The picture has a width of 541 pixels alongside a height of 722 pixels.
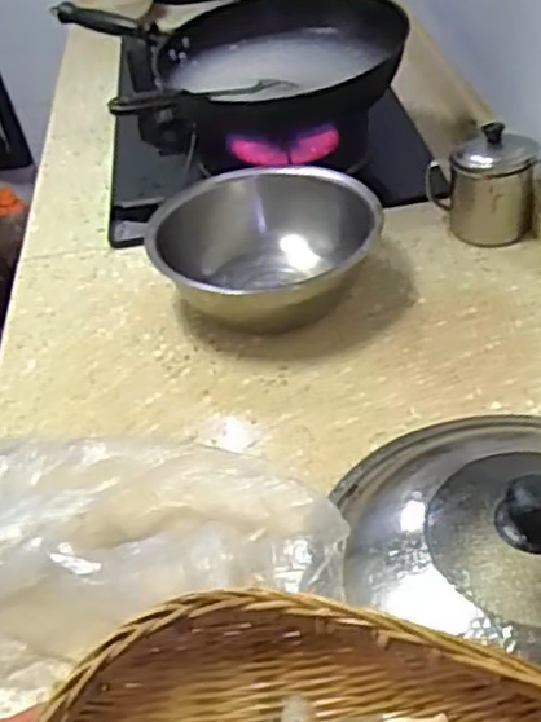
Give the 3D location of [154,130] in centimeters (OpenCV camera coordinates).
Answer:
(-16.0, -32.0, 116.9)

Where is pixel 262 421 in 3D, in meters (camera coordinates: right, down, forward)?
(-0.007, 0.055, 0.780)

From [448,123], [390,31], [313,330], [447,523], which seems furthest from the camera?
[448,123]

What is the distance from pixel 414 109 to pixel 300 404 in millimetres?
667

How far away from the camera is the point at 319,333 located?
2.870 ft

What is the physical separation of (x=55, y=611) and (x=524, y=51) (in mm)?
1327

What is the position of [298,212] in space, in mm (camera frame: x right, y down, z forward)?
(33, -171, 967)

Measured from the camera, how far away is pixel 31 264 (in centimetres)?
101.6

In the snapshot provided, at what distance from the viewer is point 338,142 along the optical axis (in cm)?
107.0

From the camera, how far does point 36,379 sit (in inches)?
33.96

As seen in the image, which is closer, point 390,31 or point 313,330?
point 313,330

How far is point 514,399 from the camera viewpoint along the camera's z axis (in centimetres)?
76.9

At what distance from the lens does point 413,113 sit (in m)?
1.275

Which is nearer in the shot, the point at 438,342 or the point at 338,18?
the point at 438,342

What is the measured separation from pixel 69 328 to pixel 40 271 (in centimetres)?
13.0

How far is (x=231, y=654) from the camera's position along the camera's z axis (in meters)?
0.493

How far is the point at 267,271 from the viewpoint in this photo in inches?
38.44

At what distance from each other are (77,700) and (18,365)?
486 mm

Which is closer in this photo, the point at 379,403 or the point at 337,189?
the point at 379,403

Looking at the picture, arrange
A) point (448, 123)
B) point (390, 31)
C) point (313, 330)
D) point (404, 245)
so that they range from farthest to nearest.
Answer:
point (448, 123) → point (390, 31) → point (404, 245) → point (313, 330)

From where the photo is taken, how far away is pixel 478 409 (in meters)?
0.759

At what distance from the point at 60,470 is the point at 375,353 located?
348 millimetres

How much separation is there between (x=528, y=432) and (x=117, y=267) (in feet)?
1.739
